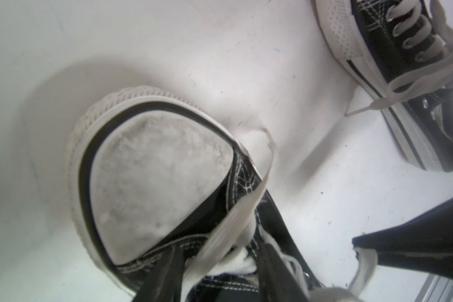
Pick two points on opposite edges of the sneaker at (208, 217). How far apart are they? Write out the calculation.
True span: about 8.0 cm
Opposite edges: (105, 273), (265, 187)
Span in pixels = sqrt((265 - 105)^2 + (273 - 187)^2) = 182 px
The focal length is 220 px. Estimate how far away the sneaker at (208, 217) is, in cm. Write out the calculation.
Distance from the camera = focal length * true span / span in pixels = 220 * 8.0 / 182 = 9.7 cm
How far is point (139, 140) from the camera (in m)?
0.08
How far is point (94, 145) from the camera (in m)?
0.08
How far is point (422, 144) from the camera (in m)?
0.20
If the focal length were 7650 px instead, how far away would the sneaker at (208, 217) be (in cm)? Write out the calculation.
Distance from the camera = focal length * true span / span in pixels = 7650 * 8.0 / 182 = 336.3 cm
